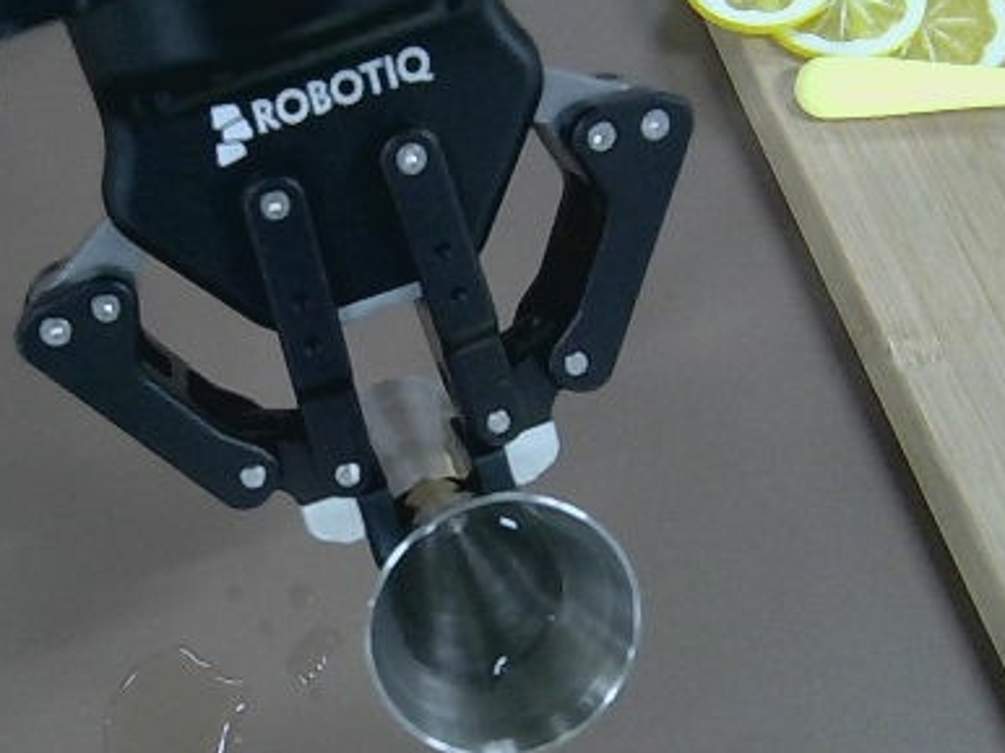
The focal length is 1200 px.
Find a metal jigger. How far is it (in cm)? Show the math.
Location: (506, 613)
Endpoints: (384, 569), (632, 572)
Apparent span = √((632 - 384)² + (572 - 569)²) = 248 px
Physical span ≈ 4.7 cm
Distance = focal length × physical span / apparent span = 1200 × 4.7 / 248 = 22.7 cm
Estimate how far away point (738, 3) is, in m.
0.435
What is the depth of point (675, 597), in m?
0.392
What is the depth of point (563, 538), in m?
0.233
